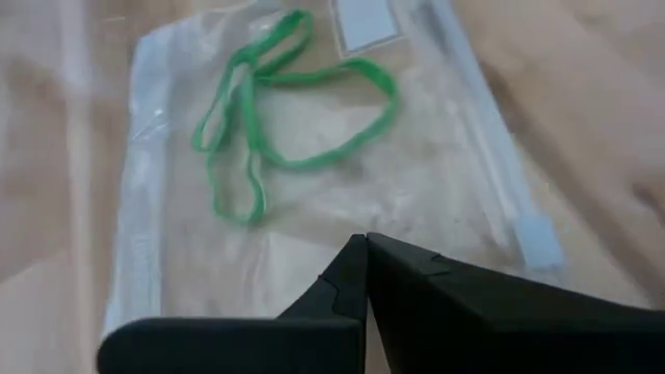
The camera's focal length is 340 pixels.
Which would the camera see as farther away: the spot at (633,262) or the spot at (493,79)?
the spot at (493,79)
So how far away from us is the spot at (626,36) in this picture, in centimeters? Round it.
10 centimeters
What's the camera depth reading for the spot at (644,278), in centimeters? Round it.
8 centimeters
